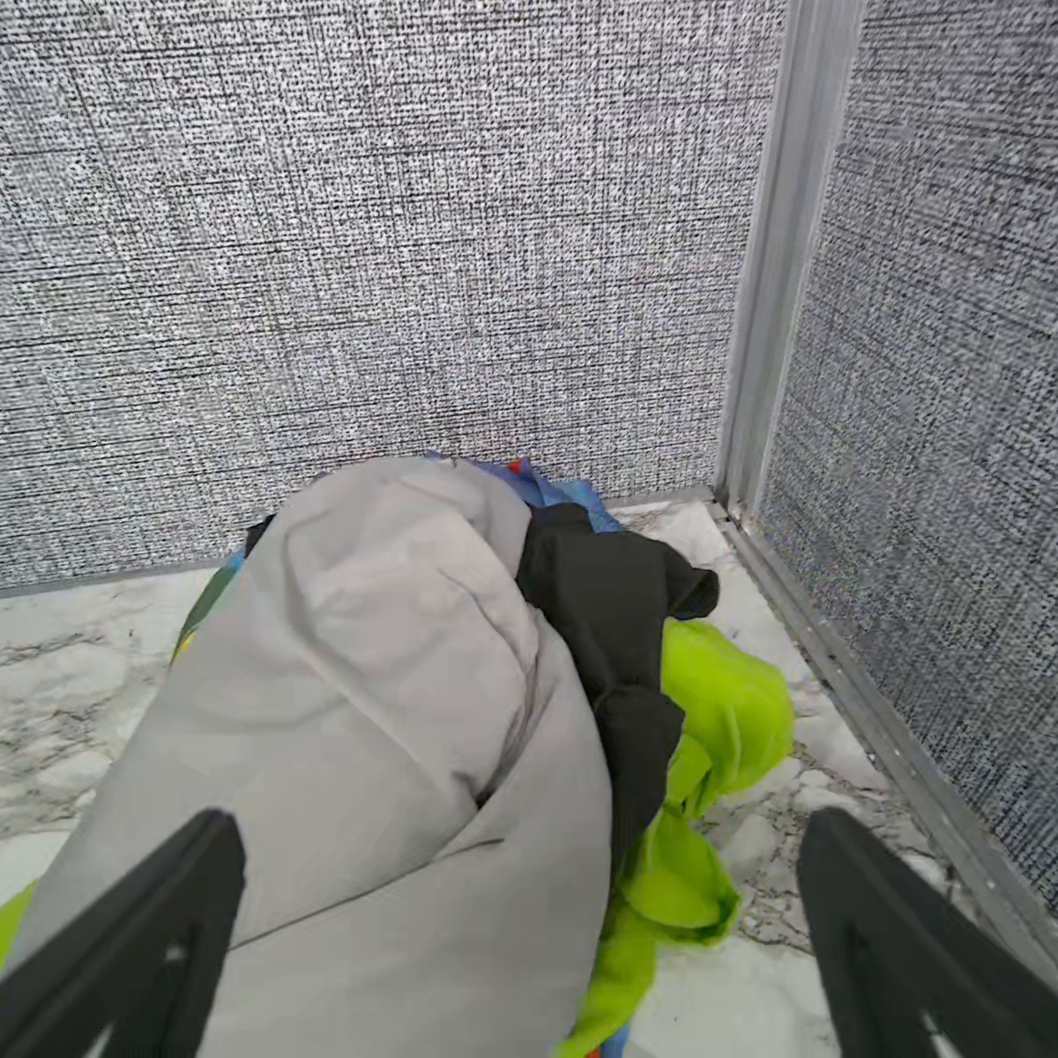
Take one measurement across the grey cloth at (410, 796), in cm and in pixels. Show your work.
Physical size ≈ 21.7 cm
Endpoints: (168, 676), (607, 893)
Apparent size = √((607 − 168)² + (893 − 676)²) = 490 px
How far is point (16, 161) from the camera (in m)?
0.40
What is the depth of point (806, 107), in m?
0.43
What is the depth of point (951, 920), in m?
0.07
